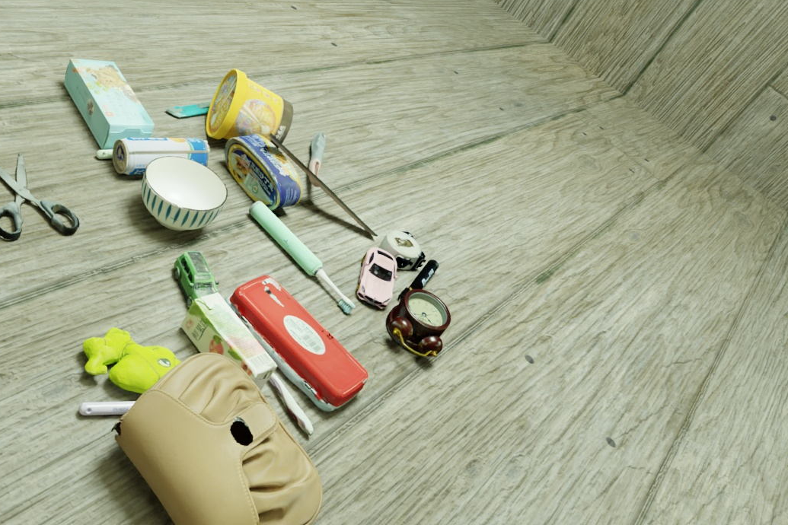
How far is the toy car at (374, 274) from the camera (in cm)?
106.1
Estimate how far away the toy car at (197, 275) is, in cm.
89.0
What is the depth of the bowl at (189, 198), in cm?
96.8
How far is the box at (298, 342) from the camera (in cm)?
88.4
